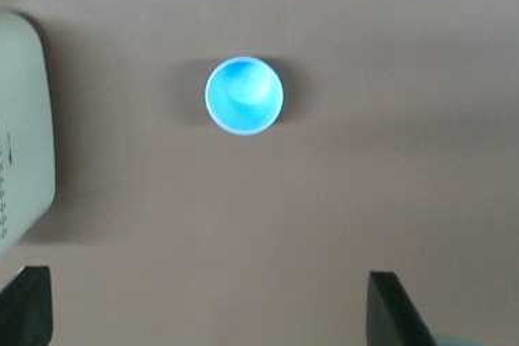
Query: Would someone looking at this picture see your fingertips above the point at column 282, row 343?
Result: Yes.
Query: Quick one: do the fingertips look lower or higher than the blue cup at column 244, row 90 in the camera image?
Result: In the camera image, the fingertips appear lower than the blue cup at column 244, row 90.
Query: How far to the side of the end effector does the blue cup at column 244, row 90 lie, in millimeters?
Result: The sideways correction needed to align the end effector with the blue cup at column 244, row 90 is 10 mm right.
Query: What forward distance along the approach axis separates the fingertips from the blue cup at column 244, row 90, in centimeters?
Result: The approach depth from the fingertips to the blue cup at column 244, row 90 is about 44.5 cm.
